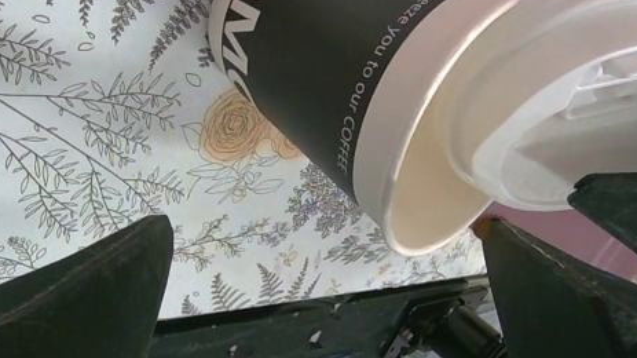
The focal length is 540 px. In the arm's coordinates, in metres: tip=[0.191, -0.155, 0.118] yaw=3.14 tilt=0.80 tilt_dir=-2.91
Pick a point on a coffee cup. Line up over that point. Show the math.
Coffee cup: pixel (446, 98)
Going straight down, the gripper lands at: (141, 89)
Gap right in the picture ≈ 0.036 m
Gap up in the picture ≈ 0.030 m
Picture right, in the arm's axes = (cos(yaw), sin(yaw)) = (cos(3.14), sin(3.14)) = (-1.000, 0.002)
Picture up, in the arm's axes = (-sin(yaw), cos(yaw)) = (-0.002, -1.000)
Move = gap right × picture right + gap up × picture up = 0.036 × (-1.000, 0.002) + 0.030 × (-0.002, -1.000) = (-0.036, -0.030) m
New position = tip + move = (0.191, -0.155) + (-0.036, -0.030) = (0.155, -0.185) m
Distance to move = √((-0.036)² + (-0.030)²) = 0.047 m
Lined up already (within 0.02 m)? 0.047 ≥ 0.02, so no
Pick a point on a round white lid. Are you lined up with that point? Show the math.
Round white lid: pixel (611, 72)
Going straight down, the gripper lands at: (141, 89)
Gap right in the picture ≈ 0.062 m
Gap up in the picture ≈ 0.040 m
Picture right, in the arm's axes = (cos(yaw), sin(yaw)) = (cos(3.14), sin(3.14)) = (-1.000, 0.002)
Picture up, in the arm's axes = (-sin(yaw), cos(yaw)) = (-0.002, -1.000)
Move = gap right × picture right + gap up × picture up = 0.062 × (-1.000, 0.002) + 0.040 × (-0.002, -1.000) = (-0.062, -0.040) m
New position = tip + move = (0.191, -0.155) + (-0.062, -0.040) = (0.129, -0.195) m
Distance to move = √((-0.062)² + (-0.040)²) = 0.074 m
Lined up (within 0.02 m)? 0.074 ≥ 0.02, so no
